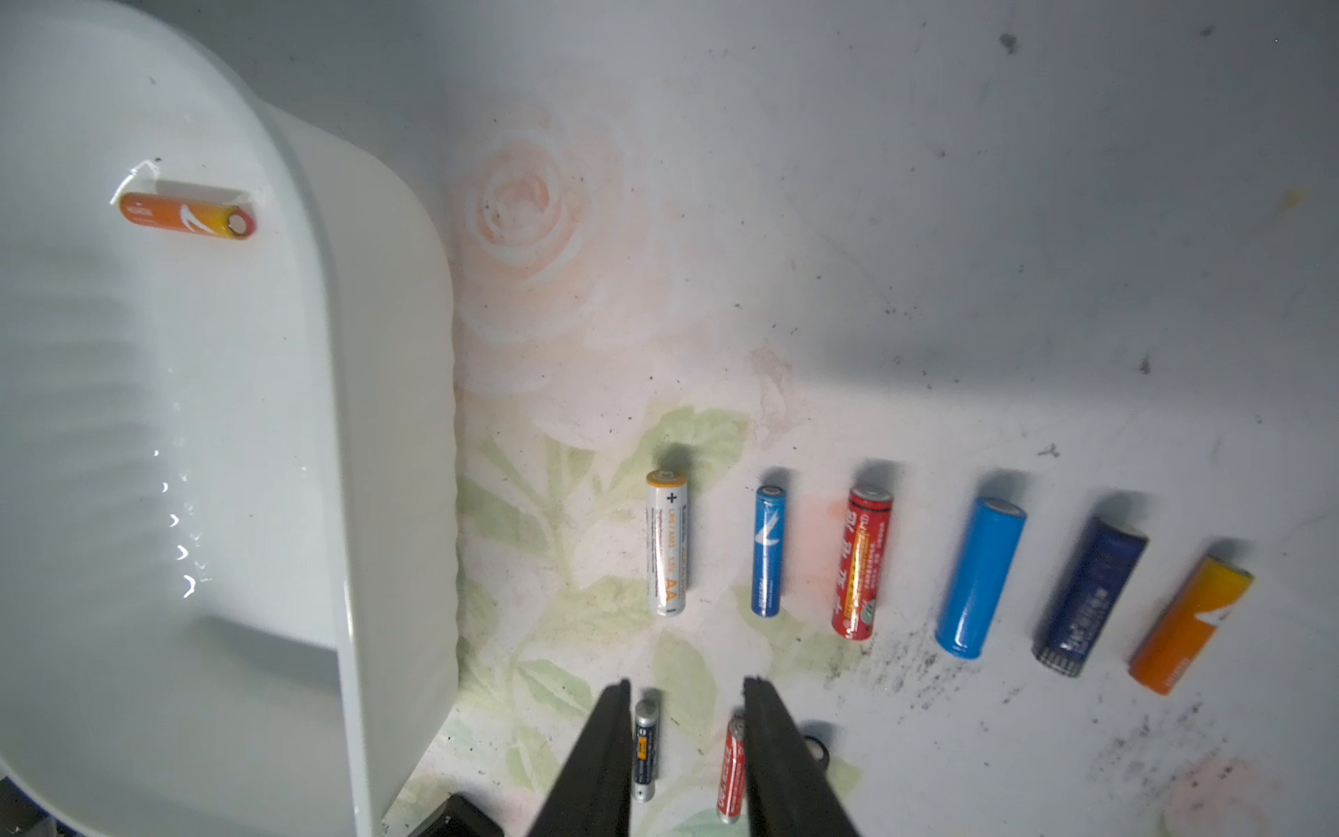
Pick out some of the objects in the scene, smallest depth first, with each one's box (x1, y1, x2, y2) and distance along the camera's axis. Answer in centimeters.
dark blue battery: [1034, 518, 1148, 677], 13.9 cm
orange battery: [1129, 555, 1253, 695], 14.1 cm
blue battery: [936, 498, 1027, 659], 14.2 cm
red battery: [832, 485, 893, 640], 14.8 cm
blue battery: [751, 485, 785, 617], 15.6 cm
white battery: [646, 469, 688, 616], 15.7 cm
orange battery: [119, 193, 255, 239], 16.2 cm
dark blue battery: [632, 698, 660, 802], 19.1 cm

